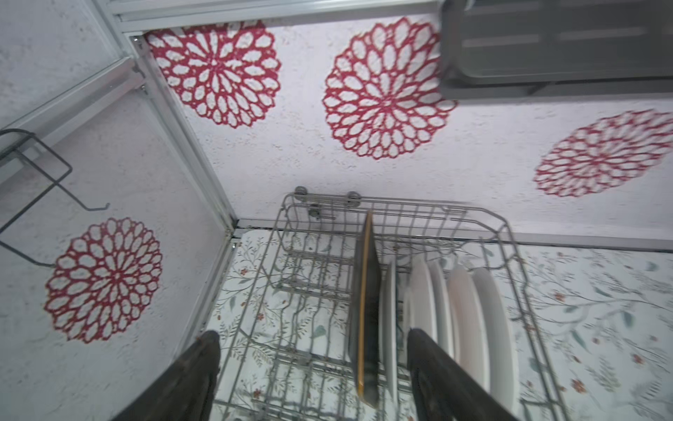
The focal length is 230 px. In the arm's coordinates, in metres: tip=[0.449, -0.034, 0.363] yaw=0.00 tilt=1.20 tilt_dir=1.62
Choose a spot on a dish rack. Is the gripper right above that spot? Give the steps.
Dish rack: pixel (284, 349)
Where the gripper would land: (341, 411)
Offset right in the picture ≈ -0.096 m
Offset up in the picture ≈ 0.082 m
Picture right, in the arm's axes = (cos(yaw), sin(yaw)) = (cos(0.00), sin(0.00)) = (1.000, 0.000)
Picture up, in the arm's axes = (-sin(yaw), cos(yaw)) = (0.000, 1.000)
Move = offset right × picture right + offset up × picture up = -0.096 × (1.000, 0.000) + 0.082 × (0.000, 1.000) = (-0.096, 0.082) m
Target = tip + move = (0.449, -0.034) + (-0.096, 0.082) = (0.353, 0.048) m
Distance to move = √((-0.096)² + 0.082²) = 0.126 m
Lined up (within 0.02 m)? 0.126 ≥ 0.02, so no
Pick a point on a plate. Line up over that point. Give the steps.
Plate: pixel (498, 325)
Where the gripper would land: (341, 411)
Offset right in the picture ≈ 0.179 m
Offset up in the picture ≈ 0.057 m
Picture right, in the arm's axes = (cos(yaw), sin(yaw)) = (cos(0.00), sin(0.00)) = (1.000, 0.000)
Picture up, in the arm's axes = (-sin(yaw), cos(yaw)) = (0.000, 1.000)
Move = offset right × picture right + offset up × picture up = 0.179 × (1.000, 0.000) + 0.057 × (0.000, 1.000) = (0.179, 0.057) m
Target = tip + move = (0.449, -0.034) + (0.179, 0.057) = (0.628, 0.023) m
Distance to move = √(0.179² + 0.057²) = 0.188 m
Lined up before the move (within 0.02 m)? 0.188 ≥ 0.02, so no
